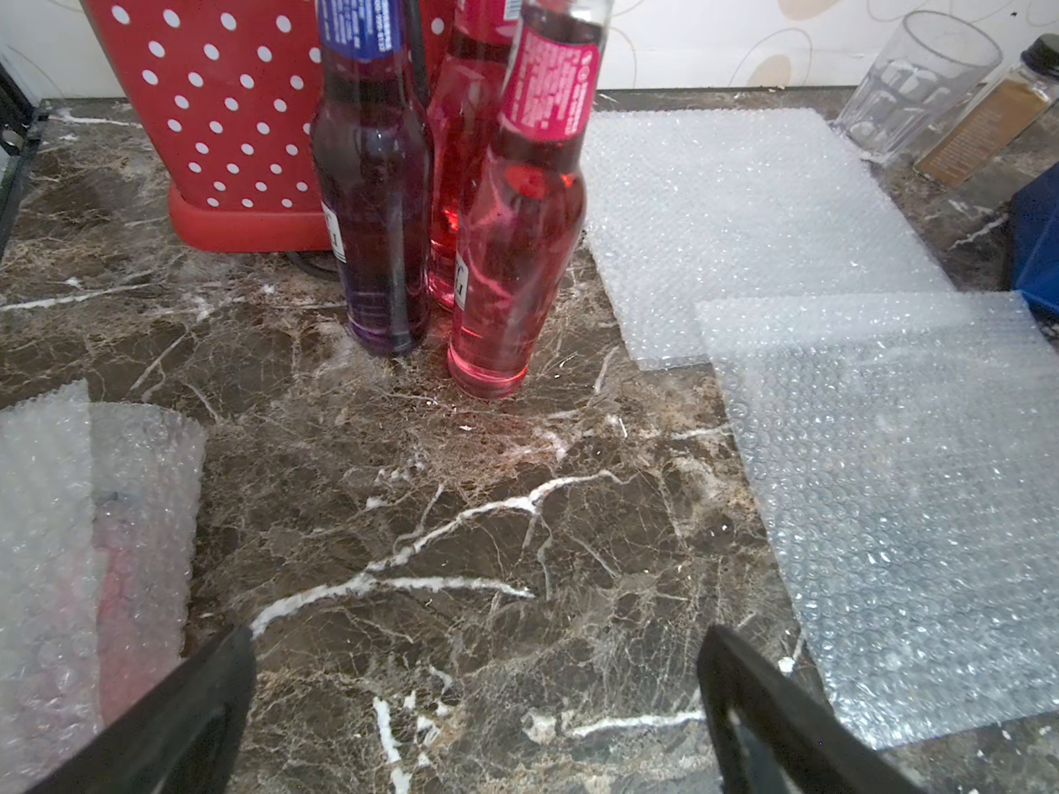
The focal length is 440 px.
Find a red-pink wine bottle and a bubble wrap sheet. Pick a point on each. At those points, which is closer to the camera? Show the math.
Red-pink wine bottle: at (475, 64), depth ≈ 19.1 cm
Bubble wrap sheet: at (929, 448), depth ≈ 30.7 cm
Compare the depths: 19.1 < 30.7
Closer: red-pink wine bottle
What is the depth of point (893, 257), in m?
0.380
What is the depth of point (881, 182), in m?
0.438
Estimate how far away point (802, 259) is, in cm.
37.0
